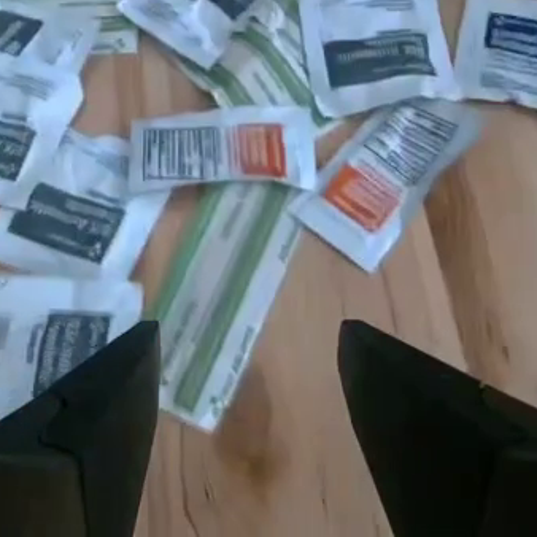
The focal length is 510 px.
Q: What would a ruler say the green strip is, lengthwise in centimeters?
A: 7.7
Q: Could a parallel gripper set to 7 cm close around the green strip?
A: yes
